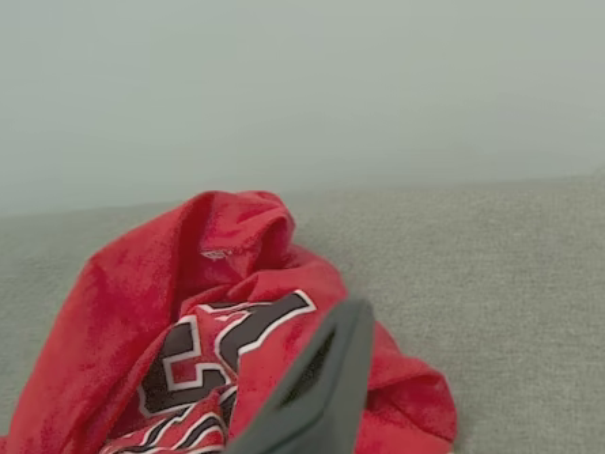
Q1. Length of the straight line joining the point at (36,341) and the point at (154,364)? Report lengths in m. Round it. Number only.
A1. 0.13

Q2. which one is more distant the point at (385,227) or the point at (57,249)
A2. point at (57,249)

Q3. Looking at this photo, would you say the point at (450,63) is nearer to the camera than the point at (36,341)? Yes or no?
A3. no

